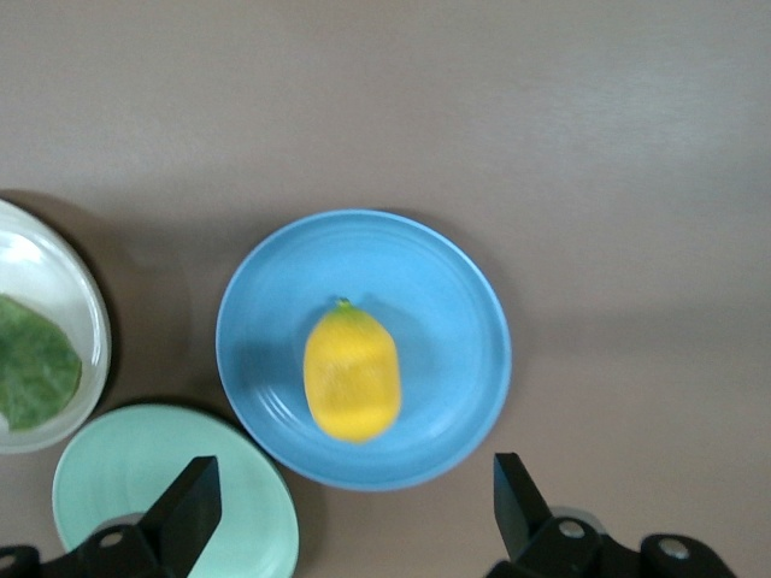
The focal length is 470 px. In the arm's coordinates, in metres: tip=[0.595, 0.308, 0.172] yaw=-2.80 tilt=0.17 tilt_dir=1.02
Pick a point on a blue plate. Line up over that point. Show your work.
Blue plate: at (451, 314)
Going straight down, the gripper lands at: (400, 327)
Offset right in the picture ≈ 0.034 m
Offset up in the picture ≈ 0.010 m
Picture right, in the arm's axes = (cos(yaw), sin(yaw)) = (cos(-2.80), sin(-2.80)) = (-0.942, -0.335)
Picture up, in the arm's axes = (-sin(yaw), cos(yaw)) = (0.335, -0.942)
Move = offset right × picture right + offset up × picture up = 0.034 × (-0.942, -0.335) + 0.010 × (0.335, -0.942) = (-0.029, -0.021) m
Target = tip + move = (0.595, 0.308) + (-0.029, -0.021) = (0.566, 0.287) m
Distance to move = √((-0.029)² + (-0.021)²) = 0.036 m
Lined up already (within 0.02 m)? 0.036 ≥ 0.02, so no
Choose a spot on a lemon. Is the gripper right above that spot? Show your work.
Lemon: at (352, 375)
Going straight down, the gripper lands at: (400, 327)
Offset right in the picture ≈ -0.025 m
Offset up in the picture ≈ -0.016 m
Picture right, in the arm's axes = (cos(yaw), sin(yaw)) = (cos(-2.80), sin(-2.80)) = (-0.942, -0.335)
Picture up, in the arm's axes = (-sin(yaw), cos(yaw)) = (0.335, -0.942)
Move = offset right × picture right + offset up × picture up = -0.025 × (-0.942, -0.335) + (-0.016) × (0.335, -0.942) = (0.018, 0.023) m
Target = tip + move = (0.595, 0.308) + (0.018, 0.023) = (0.613, 0.331) m
Distance to move = √(0.018² + 0.023²) = 0.029 m
Lined up (within 0.02 m)? 0.029 ≥ 0.02, so no
